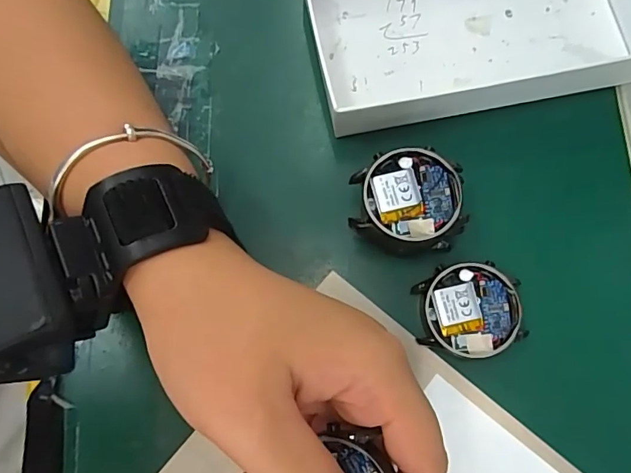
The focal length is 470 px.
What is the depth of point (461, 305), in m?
0.22
